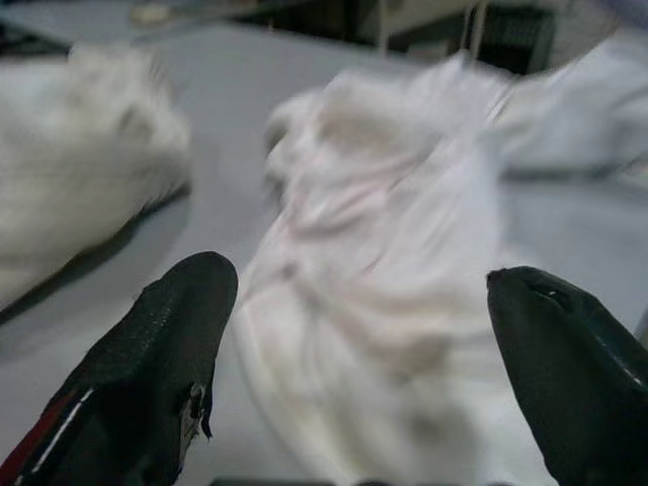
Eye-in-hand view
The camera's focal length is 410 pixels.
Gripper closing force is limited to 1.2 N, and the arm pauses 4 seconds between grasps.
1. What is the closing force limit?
1.2 N
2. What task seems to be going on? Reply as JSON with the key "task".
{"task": "handling crumpled white cloth on a table"}
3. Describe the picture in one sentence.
Two dark gripper fingers are held over crumpled white cloth on a grey surface, with more white fabric at the left and a blurry background.
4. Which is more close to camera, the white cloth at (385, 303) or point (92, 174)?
white cloth at (385, 303)
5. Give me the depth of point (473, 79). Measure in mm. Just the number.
315
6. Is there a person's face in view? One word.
No
